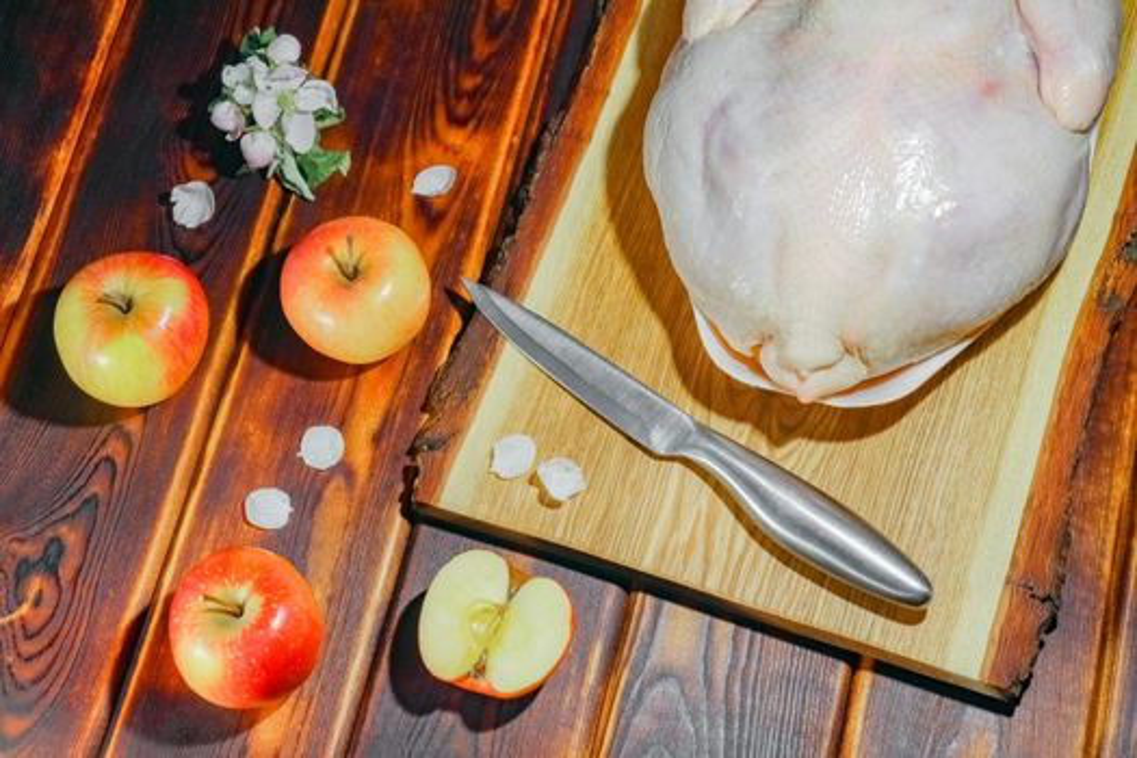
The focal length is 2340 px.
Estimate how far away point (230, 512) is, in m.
1.084
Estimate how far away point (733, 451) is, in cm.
101.8
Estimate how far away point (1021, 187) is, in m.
0.946
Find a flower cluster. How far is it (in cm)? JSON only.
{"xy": [280, 113], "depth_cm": 111.6}
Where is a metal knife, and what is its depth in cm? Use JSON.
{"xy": [713, 458], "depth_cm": 101.9}
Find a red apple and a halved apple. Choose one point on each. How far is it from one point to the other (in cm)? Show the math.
Red apple: at (243, 629), depth ≈ 101.7 cm
Halved apple: at (494, 626), depth ≈ 102.7 cm
Difference across the image ≈ 10.9 cm
Depth difference = 102.7 - 101.7 = 1.0 cm
Distance = √(difference across the image² + depth difference²) = √(10.9² + 1.0²) = 10.9 cm
